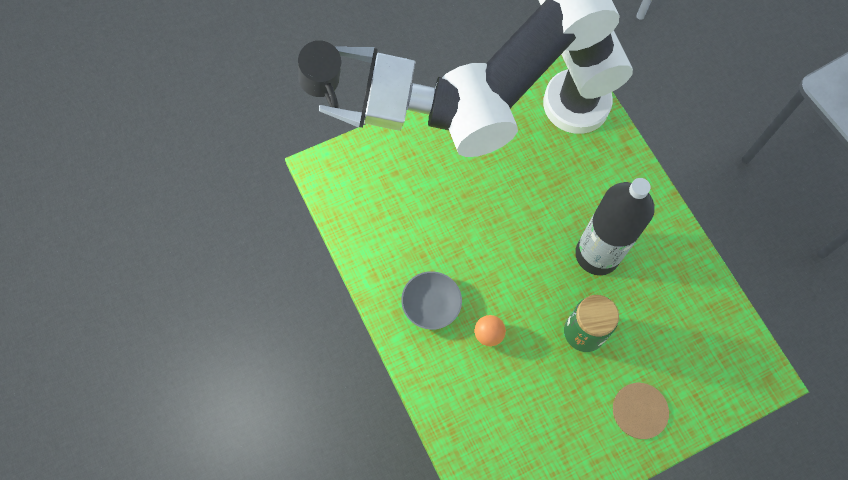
Operator: What depth does the camera see the jar near (591, 323) at? Report lengths in m. Leave out the unit.
Robot: 1.49
Operator: Quick check: how far is the jar near (591, 323) from the mug near (320, 70)? Report lengths in m. Leave out the unit.
Robot: 0.63
Operator: Which of these two is further from the camera: the spot at (363, 343), the mug near (320, 70)?
Robot: spot at (363, 343)
Operator: How far into the scene is the spot at (161, 297), counting from the camera? Report lengths in m. Leave out the unit.
Robot: 2.57
Operator: How far away from the viewer does the spot at (582, 41) sit? Report lengths in m. Leave out the unit.
Robot: 1.42
